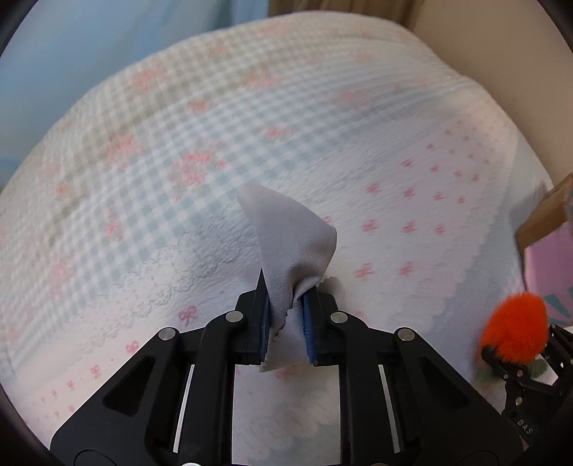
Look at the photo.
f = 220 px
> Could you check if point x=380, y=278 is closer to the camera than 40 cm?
yes
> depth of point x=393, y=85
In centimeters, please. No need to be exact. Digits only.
27
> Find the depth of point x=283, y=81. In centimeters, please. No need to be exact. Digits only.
25
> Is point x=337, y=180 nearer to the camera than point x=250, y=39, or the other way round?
point x=337, y=180
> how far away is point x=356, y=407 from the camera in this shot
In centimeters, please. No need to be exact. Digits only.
4
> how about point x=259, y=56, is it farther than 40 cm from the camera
no
